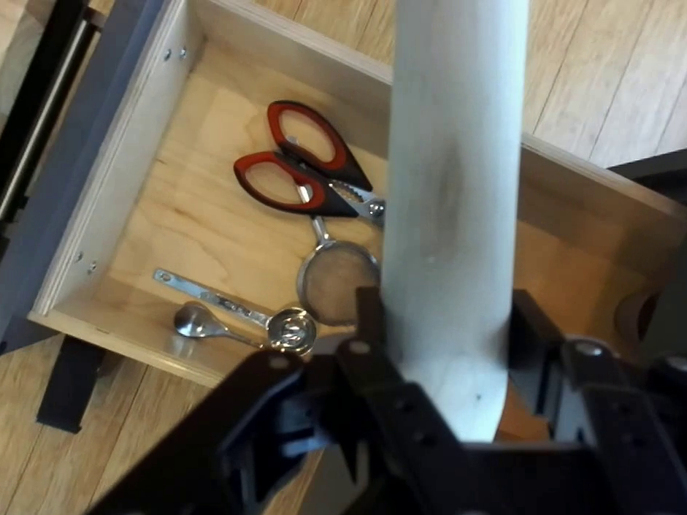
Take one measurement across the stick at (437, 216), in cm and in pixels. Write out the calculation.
Real size: about 3.6 cm
Endpoints: (387, 214), (515, 221)
Apparent size = sqrt((515 - 387)^2 + (221 - 214)^2) = 128 px
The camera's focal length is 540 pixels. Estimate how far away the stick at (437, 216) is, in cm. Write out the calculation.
Depth = focal length * real size / apparent size = 540 * 3.6 / 128 = 15.2 cm
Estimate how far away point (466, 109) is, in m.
0.14
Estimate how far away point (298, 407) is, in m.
0.12
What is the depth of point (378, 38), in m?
1.12
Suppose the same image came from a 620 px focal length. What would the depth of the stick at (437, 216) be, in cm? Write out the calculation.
Depth = focal length * real size / apparent size = 620 * 3.6 / 128 = 17.4 cm
